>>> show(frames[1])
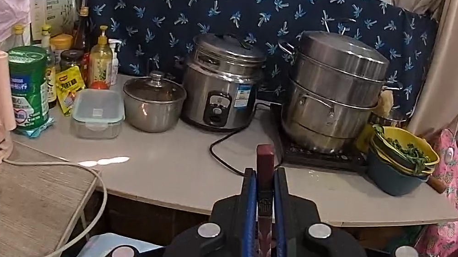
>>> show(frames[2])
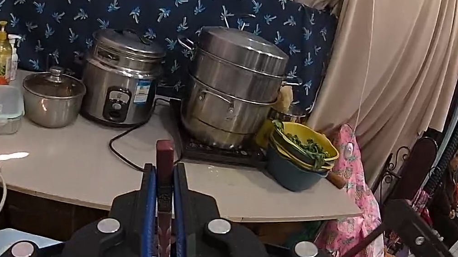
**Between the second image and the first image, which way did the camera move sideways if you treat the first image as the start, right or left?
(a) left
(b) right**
b

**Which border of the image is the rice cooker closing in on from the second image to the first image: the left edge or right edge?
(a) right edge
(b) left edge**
a

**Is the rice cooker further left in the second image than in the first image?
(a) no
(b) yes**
b

